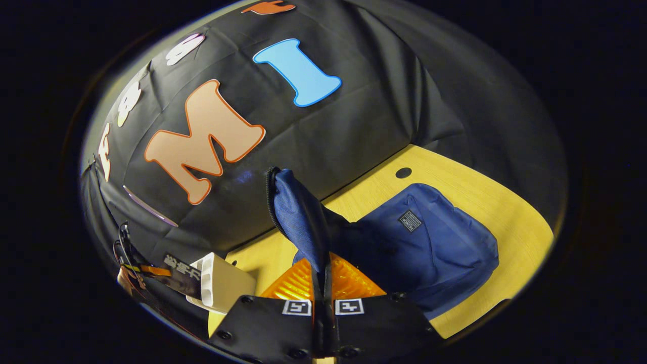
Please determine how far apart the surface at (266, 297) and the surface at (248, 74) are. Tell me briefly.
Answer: Straight line: 357 millimetres.
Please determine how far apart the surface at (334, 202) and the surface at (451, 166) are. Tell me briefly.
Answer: Straight line: 286 millimetres.
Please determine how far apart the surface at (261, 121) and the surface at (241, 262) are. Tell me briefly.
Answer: Straight line: 471 millimetres.
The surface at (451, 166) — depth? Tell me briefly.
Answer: Maybe 261 millimetres.
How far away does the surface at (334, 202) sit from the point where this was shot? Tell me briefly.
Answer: Somewhere near 384 millimetres.
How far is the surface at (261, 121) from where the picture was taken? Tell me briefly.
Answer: Estimated at 267 millimetres.
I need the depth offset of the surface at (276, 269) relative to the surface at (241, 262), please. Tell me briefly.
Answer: -83 millimetres, approximately.
